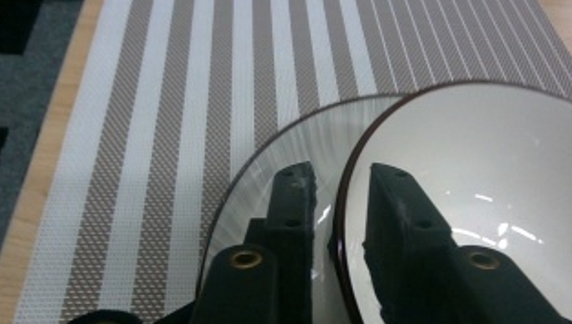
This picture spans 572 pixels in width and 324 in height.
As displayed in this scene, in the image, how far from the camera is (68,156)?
172mm

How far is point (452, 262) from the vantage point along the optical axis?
68 millimetres

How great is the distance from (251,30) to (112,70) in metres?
0.080

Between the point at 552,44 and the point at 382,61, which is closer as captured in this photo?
the point at 382,61

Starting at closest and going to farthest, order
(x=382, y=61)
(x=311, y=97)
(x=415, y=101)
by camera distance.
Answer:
(x=415, y=101)
(x=311, y=97)
(x=382, y=61)

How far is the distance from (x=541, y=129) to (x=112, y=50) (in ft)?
0.646

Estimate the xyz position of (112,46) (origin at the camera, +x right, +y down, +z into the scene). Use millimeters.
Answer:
(-89, -59, 212)

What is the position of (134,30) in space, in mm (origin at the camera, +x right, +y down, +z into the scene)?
(-81, -71, 221)

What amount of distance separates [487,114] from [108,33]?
7.47 inches

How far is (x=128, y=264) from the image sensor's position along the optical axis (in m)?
0.149

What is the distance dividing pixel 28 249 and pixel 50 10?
3.969ft

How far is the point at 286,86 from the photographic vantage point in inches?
8.36

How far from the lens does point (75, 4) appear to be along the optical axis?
3.795 ft

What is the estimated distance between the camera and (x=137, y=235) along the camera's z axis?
15.6cm

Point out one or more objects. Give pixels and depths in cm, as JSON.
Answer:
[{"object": "plate", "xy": [282, 149], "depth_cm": 15.0}, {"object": "bowl", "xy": [538, 204], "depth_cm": 13.4}]

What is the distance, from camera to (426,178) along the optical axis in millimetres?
129

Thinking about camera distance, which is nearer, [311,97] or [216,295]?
[216,295]

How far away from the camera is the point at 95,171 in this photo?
0.170 metres
